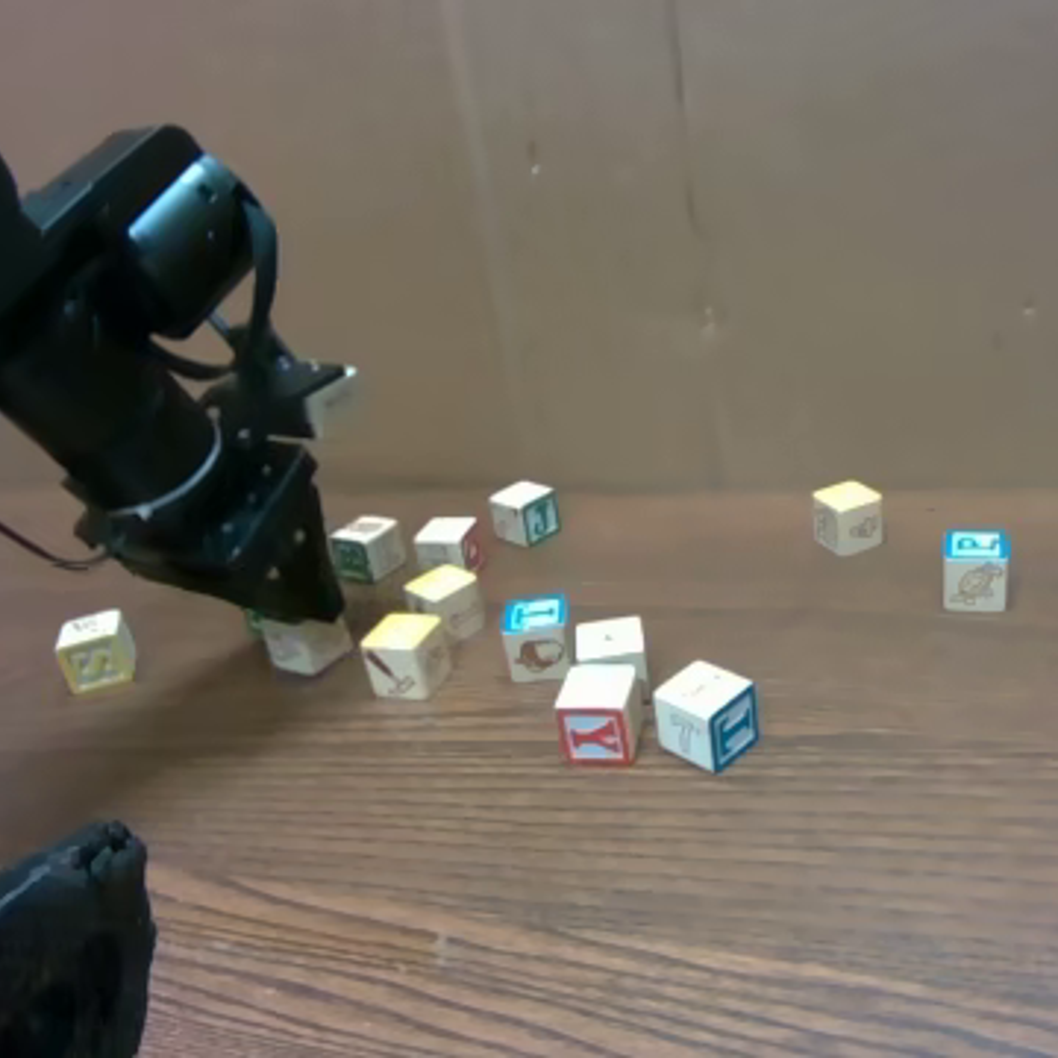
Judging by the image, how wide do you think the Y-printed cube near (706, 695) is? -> 4.1 cm
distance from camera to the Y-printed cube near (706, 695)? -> 38.7 cm
